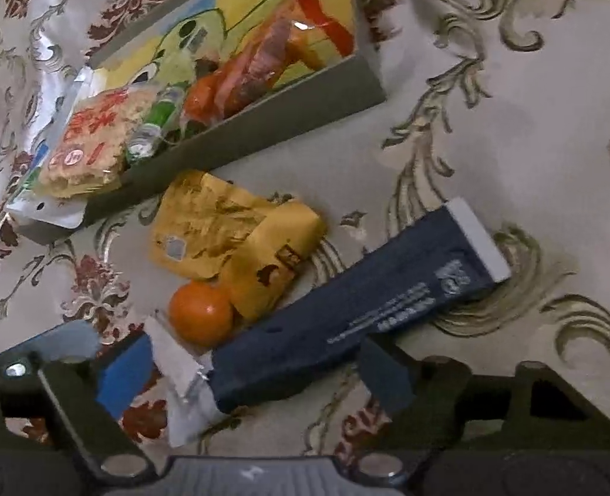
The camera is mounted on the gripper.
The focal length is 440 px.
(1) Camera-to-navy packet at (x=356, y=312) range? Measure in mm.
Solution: 180
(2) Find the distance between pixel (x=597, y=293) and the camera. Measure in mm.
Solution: 124
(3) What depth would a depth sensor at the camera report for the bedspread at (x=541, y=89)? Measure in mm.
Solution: 171
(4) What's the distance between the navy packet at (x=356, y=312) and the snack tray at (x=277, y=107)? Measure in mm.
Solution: 115
